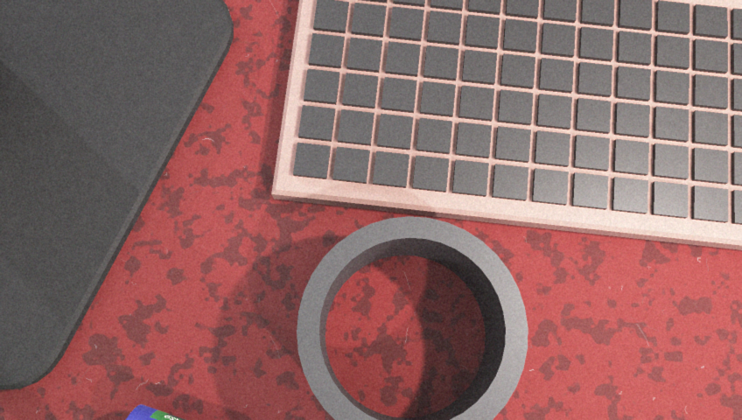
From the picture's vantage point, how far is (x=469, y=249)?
29.0 centimetres

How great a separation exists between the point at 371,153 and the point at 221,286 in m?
0.096

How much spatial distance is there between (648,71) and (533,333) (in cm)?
14.1

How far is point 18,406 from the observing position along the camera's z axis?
1.048 feet

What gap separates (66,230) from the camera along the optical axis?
328 millimetres

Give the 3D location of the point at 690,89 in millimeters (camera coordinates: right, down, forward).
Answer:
(158, -60, 343)

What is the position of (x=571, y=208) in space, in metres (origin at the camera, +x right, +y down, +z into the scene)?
(0.095, -0.001, 0.329)

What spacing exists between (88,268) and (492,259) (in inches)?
7.31

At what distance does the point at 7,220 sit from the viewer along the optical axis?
328mm

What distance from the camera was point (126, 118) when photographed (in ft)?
1.115

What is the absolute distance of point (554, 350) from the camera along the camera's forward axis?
328 millimetres

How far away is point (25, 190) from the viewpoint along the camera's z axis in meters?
0.331

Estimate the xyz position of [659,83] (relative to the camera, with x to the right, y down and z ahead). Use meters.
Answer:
(0.141, -0.062, 0.340)

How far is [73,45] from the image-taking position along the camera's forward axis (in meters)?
0.348

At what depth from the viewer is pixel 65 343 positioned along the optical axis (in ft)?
1.047

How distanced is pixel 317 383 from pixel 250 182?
11.3 centimetres

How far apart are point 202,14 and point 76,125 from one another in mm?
83

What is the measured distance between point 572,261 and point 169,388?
0.201m
